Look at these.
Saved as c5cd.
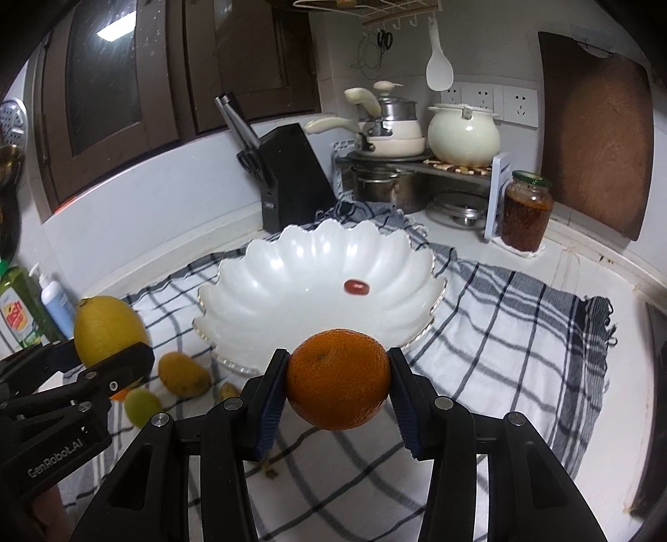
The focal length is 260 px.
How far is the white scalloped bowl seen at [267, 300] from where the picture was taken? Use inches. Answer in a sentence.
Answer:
The distance from the camera to the white scalloped bowl seen at [267, 300] is 14.0 inches.
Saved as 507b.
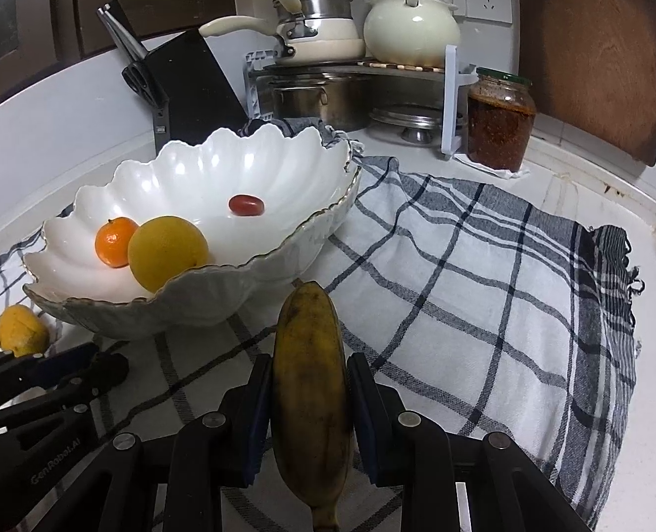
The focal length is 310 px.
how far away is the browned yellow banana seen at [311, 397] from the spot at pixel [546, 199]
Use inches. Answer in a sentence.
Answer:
A straight line from the spot at pixel [546, 199] to the browned yellow banana seen at [311, 397] would be 15.8 inches long.
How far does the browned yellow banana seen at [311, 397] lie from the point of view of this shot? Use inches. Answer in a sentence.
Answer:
The z-distance from the camera to the browned yellow banana seen at [311, 397] is 3.7 inches.
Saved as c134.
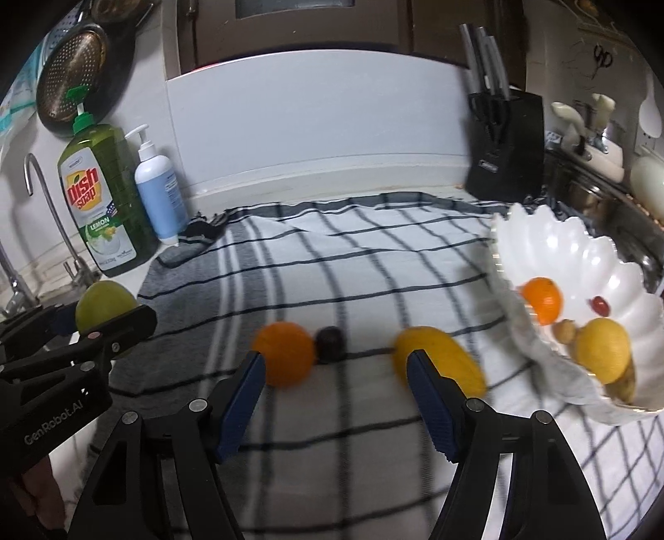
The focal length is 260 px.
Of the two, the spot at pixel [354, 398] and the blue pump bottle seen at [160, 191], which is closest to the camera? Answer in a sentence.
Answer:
In the comparison between the spot at pixel [354, 398] and the blue pump bottle seen at [160, 191], the closer to the camera is the spot at pixel [354, 398].
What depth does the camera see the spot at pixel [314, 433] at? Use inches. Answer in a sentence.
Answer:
The range from the camera to the spot at pixel [314, 433] is 5.8 inches.
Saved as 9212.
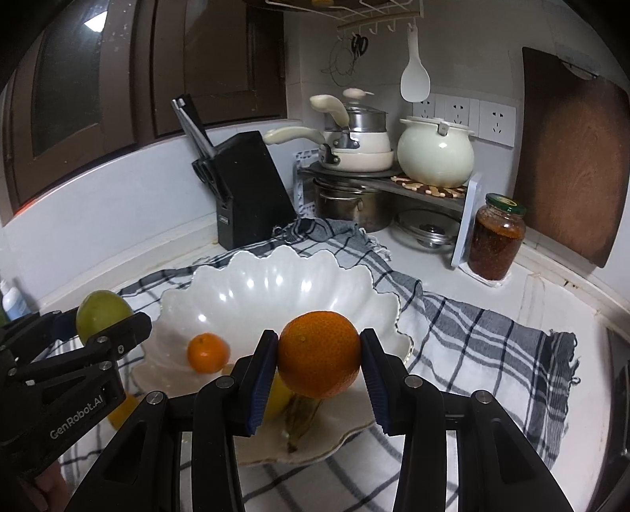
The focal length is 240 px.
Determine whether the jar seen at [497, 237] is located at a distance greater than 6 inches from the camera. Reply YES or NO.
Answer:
YES.
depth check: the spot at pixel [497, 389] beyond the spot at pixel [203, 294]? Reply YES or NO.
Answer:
NO.
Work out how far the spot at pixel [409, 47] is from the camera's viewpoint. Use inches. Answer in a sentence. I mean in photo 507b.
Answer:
Relative to the camera, the spot at pixel [409, 47] sits at a depth of 14.1 inches.
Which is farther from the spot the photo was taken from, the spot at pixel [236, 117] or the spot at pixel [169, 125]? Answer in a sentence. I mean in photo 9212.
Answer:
Between the spot at pixel [236, 117] and the spot at pixel [169, 125], the object deeper in the scene is the spot at pixel [236, 117].
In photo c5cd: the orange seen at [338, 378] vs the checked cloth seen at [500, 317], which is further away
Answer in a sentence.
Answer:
Given the orange seen at [338, 378] and the checked cloth seen at [500, 317], the farther one from the lens is the checked cloth.
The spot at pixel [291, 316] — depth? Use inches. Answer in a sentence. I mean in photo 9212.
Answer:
The distance between the lens and the spot at pixel [291, 316] is 12.6 inches.
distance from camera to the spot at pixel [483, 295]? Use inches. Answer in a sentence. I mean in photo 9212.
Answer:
Along the camera's viewing axis, the spot at pixel [483, 295] is 13.6 inches out.
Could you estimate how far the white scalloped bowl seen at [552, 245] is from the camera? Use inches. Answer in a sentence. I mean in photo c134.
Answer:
The distance between the lens and the white scalloped bowl seen at [552, 245] is 9.4 inches.
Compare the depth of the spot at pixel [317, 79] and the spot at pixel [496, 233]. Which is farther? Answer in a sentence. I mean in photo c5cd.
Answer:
Comparing how far the spot at pixel [317, 79] and the spot at pixel [496, 233] are from the camera, the farther is the spot at pixel [317, 79].
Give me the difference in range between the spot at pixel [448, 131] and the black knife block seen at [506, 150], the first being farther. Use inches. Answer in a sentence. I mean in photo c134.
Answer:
Measured from the camera, the spot at pixel [448, 131] sits behind the black knife block seen at [506, 150] by 2.9 inches.
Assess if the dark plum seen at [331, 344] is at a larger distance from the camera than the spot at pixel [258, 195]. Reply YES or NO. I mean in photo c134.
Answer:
NO.
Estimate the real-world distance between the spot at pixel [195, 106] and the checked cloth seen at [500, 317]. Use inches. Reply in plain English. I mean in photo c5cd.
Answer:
Straight-line distance, the spot at pixel [195, 106] to the checked cloth seen at [500, 317]: 28.4 inches.
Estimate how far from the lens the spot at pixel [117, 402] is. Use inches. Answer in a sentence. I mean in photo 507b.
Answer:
The spot at pixel [117, 402] has a depth from the camera of 5.5 inches.
